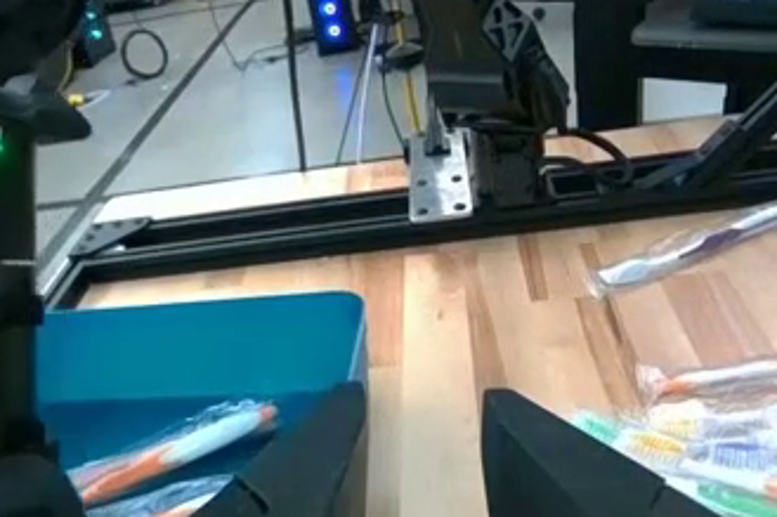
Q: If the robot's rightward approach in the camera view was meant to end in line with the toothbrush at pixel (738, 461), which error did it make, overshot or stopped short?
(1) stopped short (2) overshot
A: 1
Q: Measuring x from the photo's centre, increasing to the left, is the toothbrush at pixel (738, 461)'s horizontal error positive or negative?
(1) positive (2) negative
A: 2
